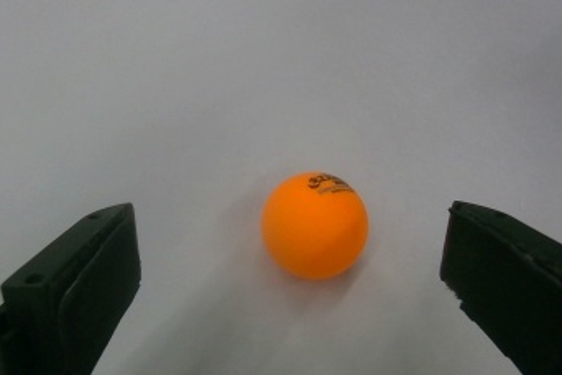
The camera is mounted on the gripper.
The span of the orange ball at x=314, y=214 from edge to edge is 4 cm.
